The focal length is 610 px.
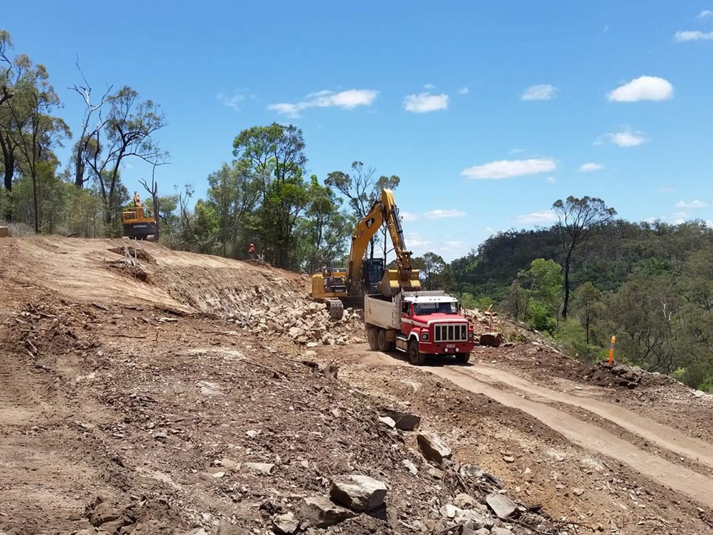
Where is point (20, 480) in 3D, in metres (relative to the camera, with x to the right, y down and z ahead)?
(-2.93, 1.86, 5.39)

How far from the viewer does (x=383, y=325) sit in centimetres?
2046

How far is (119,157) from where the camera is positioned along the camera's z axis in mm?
45223

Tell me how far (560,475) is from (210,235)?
141 ft

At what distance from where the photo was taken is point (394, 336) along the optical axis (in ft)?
66.4

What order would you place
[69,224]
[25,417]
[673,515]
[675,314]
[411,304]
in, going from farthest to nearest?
1. [675,314]
2. [69,224]
3. [411,304]
4. [673,515]
5. [25,417]

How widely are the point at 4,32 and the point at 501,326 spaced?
29.1 m

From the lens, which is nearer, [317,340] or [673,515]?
[673,515]

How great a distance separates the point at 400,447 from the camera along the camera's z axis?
352 inches

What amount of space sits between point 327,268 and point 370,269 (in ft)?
10.4

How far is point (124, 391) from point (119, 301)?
22.7ft

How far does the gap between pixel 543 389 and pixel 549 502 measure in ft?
22.0

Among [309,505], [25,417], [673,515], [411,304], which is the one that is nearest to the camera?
[309,505]

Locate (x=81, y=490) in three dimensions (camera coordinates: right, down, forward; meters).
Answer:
(-2.41, 1.95, 5.40)

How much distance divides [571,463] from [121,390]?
25.4ft

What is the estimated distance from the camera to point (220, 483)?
5986 mm

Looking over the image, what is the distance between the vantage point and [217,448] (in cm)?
685

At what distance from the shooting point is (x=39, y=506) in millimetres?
4951

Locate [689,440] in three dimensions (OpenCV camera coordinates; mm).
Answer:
(6796, 3533, 12114)

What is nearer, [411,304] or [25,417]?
[25,417]

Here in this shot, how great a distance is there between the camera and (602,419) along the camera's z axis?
1302 centimetres

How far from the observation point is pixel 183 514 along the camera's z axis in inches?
208

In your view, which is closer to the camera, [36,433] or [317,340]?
[36,433]
